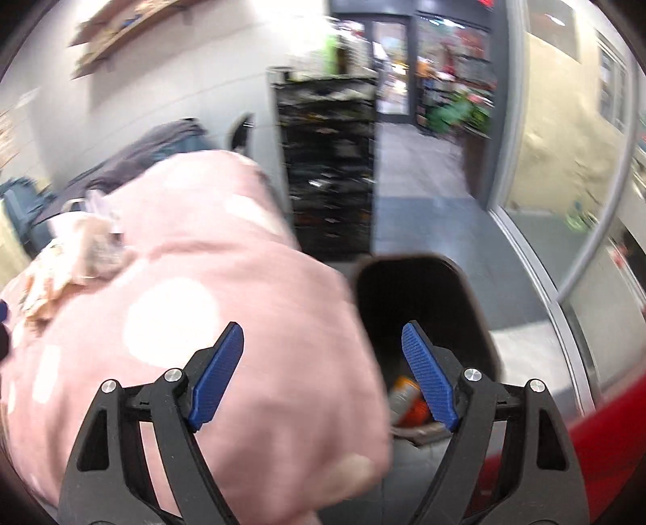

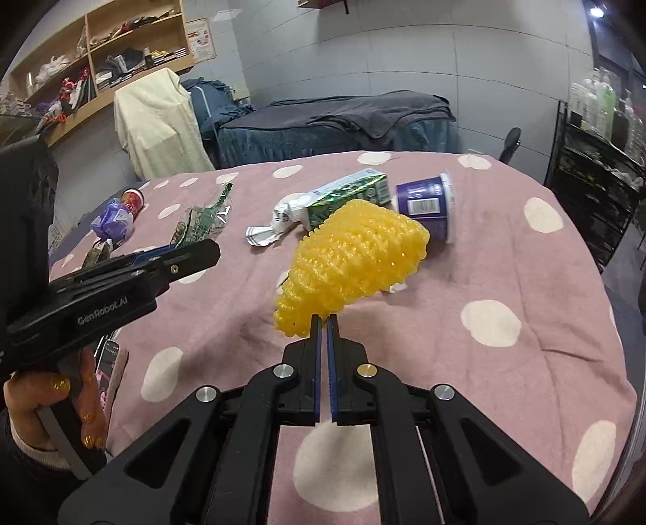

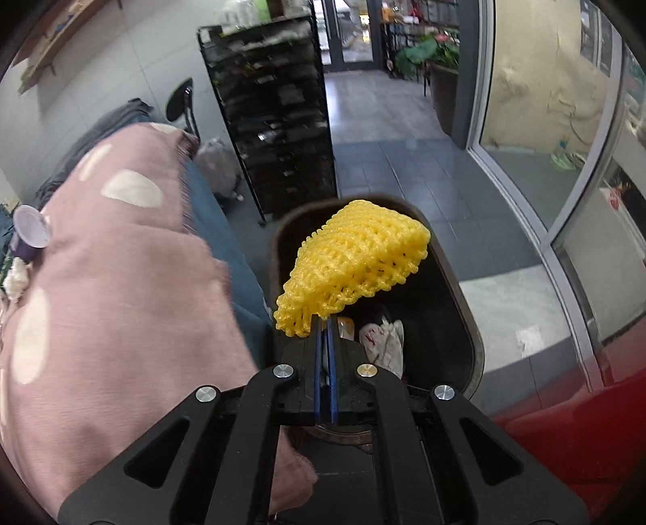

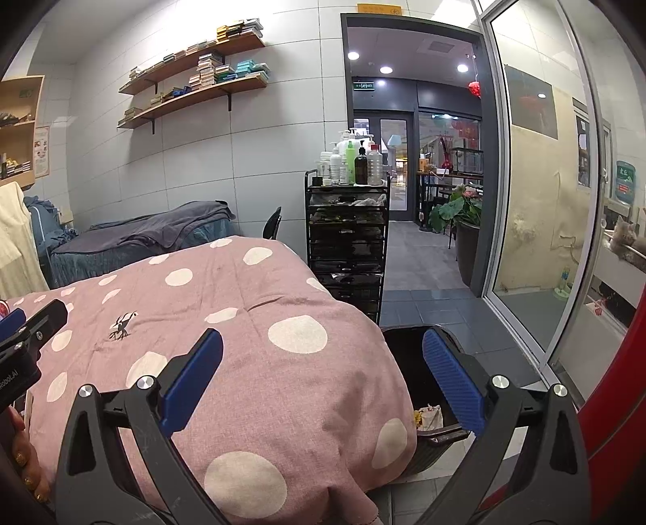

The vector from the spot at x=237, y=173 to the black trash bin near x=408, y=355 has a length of 139 cm.
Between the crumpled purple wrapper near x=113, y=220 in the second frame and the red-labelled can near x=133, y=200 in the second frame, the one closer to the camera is the crumpled purple wrapper.
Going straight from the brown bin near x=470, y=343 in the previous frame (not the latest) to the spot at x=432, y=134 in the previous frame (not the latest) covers 189 cm.
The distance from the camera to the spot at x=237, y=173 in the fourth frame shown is 142 cm.
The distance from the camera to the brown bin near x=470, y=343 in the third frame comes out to 21 cm.
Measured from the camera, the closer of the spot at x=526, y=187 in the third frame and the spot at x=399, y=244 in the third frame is the spot at x=399, y=244 in the third frame.
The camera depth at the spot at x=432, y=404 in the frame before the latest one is 6 cm.
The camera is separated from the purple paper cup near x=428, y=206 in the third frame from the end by 23 cm.
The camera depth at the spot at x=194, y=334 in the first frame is 13 cm.
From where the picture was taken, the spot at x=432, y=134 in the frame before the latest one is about 161 cm away.
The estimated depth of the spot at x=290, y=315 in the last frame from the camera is 31 cm.
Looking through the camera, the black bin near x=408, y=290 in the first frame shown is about 47 cm away.
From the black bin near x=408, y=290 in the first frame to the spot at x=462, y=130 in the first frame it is 177 cm.
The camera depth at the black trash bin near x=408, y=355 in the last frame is 58 cm.
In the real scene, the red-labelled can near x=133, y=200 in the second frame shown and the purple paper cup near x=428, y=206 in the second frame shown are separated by 77 cm, point to point.
